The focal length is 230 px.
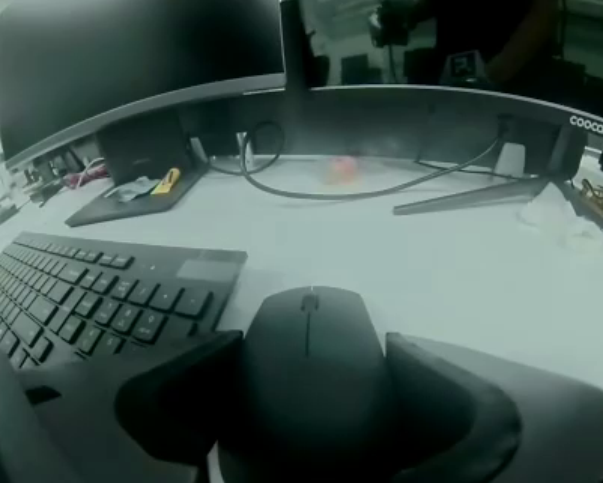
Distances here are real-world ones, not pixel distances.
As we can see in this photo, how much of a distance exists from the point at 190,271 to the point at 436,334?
0.146 meters

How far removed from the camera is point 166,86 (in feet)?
0.711

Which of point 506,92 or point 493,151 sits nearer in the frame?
point 506,92

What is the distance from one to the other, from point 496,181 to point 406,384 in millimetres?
308

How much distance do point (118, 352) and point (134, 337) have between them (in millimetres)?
12

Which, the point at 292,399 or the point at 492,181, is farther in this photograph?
the point at 492,181

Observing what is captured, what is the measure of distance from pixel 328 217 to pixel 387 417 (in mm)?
169

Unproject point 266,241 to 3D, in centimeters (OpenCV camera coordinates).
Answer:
(-3.0, 0.0, 19.6)

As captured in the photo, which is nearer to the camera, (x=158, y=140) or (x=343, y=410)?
(x=343, y=410)

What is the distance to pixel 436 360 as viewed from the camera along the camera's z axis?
0.071 meters

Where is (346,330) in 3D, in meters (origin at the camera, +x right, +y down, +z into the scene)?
(0.022, 0.045, 0.111)

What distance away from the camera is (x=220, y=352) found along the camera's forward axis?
0.095m

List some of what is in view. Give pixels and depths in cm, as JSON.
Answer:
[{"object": "rounded black plastic mouse", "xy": [309, 355], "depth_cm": 10.0}]

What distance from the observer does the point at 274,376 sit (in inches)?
3.63

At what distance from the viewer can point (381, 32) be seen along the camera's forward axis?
163 mm

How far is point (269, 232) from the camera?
206 mm

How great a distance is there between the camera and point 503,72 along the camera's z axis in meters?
0.124

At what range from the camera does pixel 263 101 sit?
1.073ft
